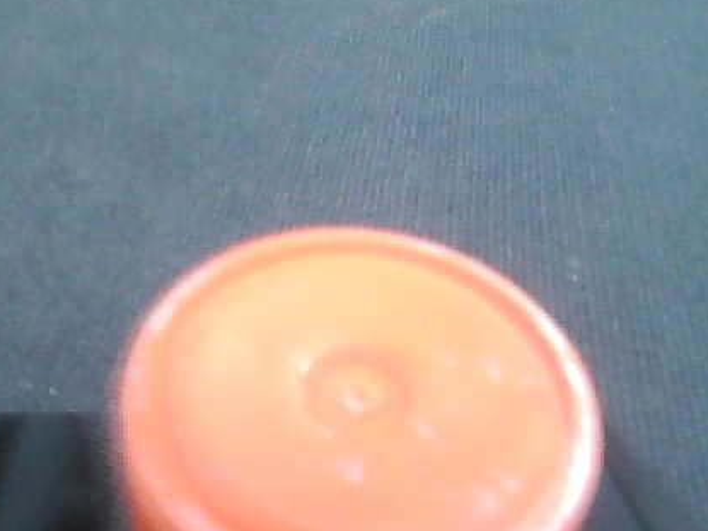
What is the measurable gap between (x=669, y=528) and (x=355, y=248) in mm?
42

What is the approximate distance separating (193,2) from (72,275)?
135 mm

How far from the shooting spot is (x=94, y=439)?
15.8cm

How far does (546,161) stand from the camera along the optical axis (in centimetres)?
24.4

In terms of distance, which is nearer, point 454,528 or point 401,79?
point 454,528

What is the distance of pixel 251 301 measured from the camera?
91 millimetres

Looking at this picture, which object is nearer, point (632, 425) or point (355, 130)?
point (632, 425)

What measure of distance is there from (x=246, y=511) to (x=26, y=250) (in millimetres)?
133

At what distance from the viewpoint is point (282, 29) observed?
0.277 metres

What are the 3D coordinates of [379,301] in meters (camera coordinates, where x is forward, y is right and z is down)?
(0.093, 0.003, 0.004)

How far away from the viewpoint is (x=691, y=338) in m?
0.200

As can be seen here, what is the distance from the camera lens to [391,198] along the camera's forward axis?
0.220 meters

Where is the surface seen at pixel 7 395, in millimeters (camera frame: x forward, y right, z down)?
(160, -66, 25)

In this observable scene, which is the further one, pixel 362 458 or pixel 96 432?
pixel 96 432

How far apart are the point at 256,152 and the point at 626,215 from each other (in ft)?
0.326

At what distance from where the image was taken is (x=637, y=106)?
0.898 feet

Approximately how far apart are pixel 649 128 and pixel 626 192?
1.45 inches

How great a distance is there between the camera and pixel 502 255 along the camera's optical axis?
210mm

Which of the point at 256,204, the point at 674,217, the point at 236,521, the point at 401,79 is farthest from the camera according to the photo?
the point at 401,79

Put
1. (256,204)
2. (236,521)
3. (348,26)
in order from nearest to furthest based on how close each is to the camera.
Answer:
1. (236,521)
2. (256,204)
3. (348,26)

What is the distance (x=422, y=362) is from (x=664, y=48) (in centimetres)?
25.5

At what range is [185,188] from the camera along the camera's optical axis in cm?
21.1

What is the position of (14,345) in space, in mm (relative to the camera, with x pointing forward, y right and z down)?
(169, -69, 16)
